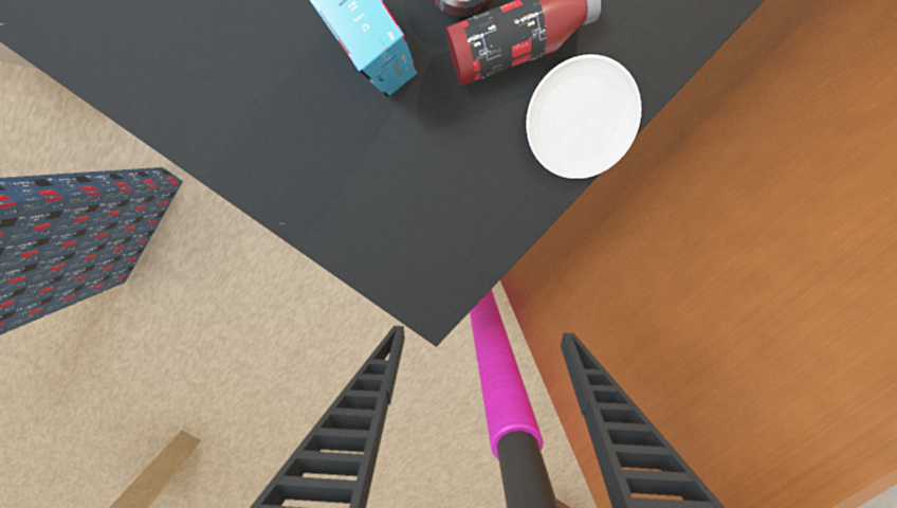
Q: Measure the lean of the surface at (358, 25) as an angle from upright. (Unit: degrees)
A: 90
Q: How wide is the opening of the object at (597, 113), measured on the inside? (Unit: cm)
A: 13
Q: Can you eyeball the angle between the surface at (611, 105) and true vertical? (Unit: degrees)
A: 90
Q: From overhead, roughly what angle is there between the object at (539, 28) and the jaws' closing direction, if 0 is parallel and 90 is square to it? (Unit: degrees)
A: 20
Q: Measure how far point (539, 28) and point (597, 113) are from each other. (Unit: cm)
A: 13
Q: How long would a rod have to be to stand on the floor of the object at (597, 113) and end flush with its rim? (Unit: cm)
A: 1
